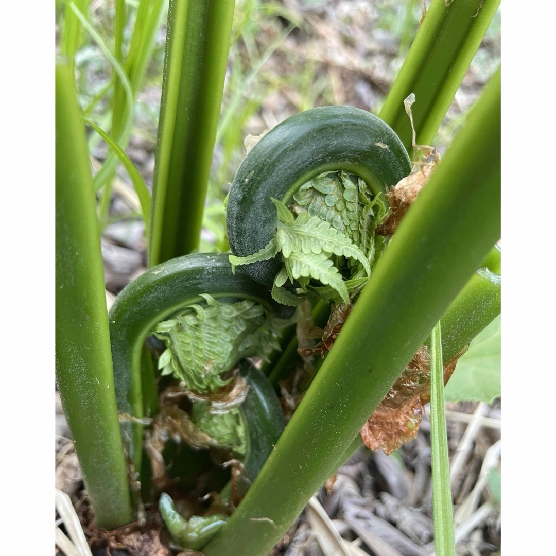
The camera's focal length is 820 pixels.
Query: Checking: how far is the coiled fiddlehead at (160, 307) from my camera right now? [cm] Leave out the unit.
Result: 16.1
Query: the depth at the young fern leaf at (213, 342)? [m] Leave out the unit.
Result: 0.164
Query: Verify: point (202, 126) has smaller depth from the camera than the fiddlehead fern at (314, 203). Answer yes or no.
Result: No.
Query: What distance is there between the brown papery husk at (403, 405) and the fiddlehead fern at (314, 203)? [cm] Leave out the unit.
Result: 4.6
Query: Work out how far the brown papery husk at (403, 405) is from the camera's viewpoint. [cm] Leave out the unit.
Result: 16.5
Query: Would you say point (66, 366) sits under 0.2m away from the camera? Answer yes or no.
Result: Yes.
